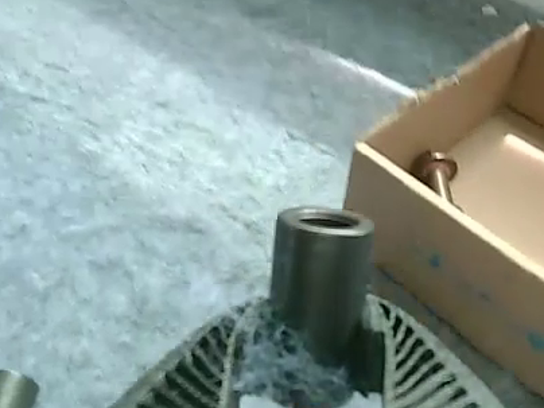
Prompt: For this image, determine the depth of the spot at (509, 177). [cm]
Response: About 29.7 cm

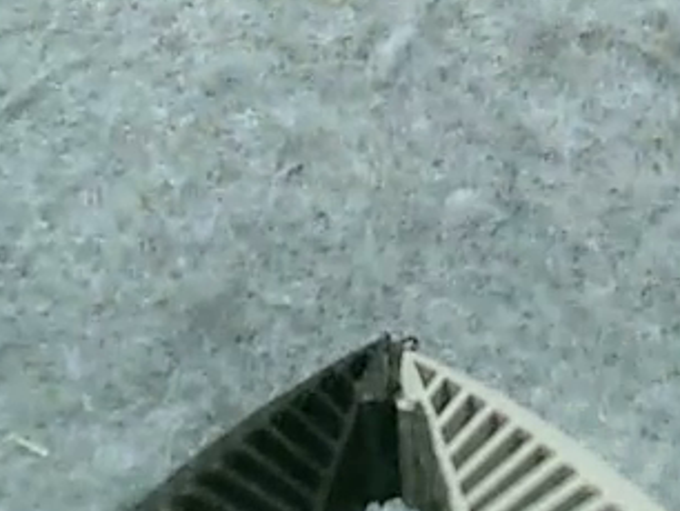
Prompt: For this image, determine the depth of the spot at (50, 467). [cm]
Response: About 14.9 cm

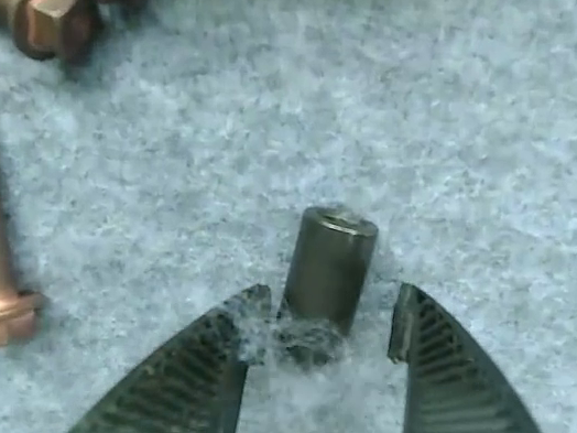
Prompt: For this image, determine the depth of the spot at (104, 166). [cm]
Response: About 12.4 cm

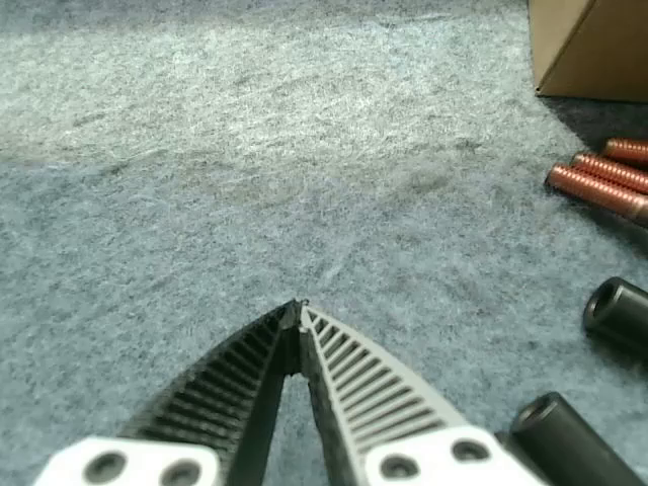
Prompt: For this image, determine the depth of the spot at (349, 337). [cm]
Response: About 11.0 cm

